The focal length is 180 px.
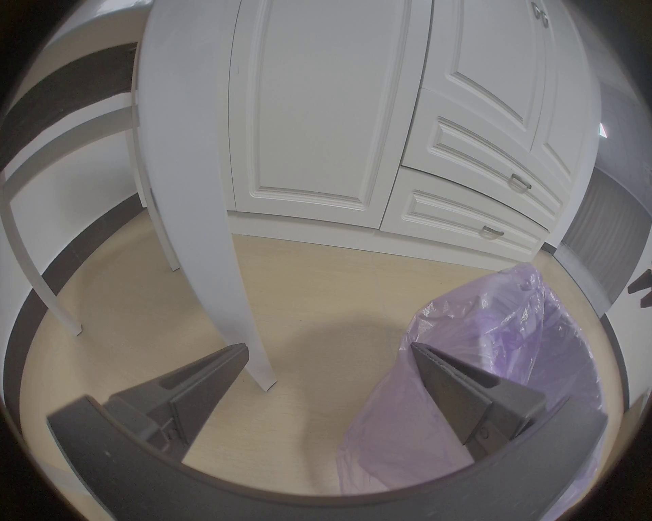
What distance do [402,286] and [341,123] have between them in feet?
1.36

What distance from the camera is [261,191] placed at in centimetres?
41.9

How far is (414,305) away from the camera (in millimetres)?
392

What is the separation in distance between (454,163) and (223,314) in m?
0.52

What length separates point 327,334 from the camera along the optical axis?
314 millimetres

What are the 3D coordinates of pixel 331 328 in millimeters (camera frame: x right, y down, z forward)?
(11, 130, 326)

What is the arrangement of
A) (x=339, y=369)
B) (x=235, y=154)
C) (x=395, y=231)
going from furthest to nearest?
(x=395, y=231), (x=235, y=154), (x=339, y=369)

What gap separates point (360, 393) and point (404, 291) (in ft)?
0.89

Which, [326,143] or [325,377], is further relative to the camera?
[326,143]

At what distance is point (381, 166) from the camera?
0.36 metres

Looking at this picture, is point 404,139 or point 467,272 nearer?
point 404,139

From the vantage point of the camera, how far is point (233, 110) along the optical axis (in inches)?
11.15

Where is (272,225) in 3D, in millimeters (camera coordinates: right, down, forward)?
(-153, -102, 489)

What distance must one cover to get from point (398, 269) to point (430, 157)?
31.0cm

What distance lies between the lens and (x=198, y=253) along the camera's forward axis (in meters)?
0.06

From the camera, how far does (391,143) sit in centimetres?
32.8

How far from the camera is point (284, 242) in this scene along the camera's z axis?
513 millimetres

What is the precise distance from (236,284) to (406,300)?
0.41 metres

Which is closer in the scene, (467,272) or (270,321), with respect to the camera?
(270,321)

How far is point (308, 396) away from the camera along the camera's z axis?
22.6cm

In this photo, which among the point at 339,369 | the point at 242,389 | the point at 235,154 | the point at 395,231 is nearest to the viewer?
the point at 242,389

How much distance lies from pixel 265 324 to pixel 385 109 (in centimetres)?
49.5

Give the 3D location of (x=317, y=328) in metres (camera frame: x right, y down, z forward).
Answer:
(-0.016, 0.129, 0.321)
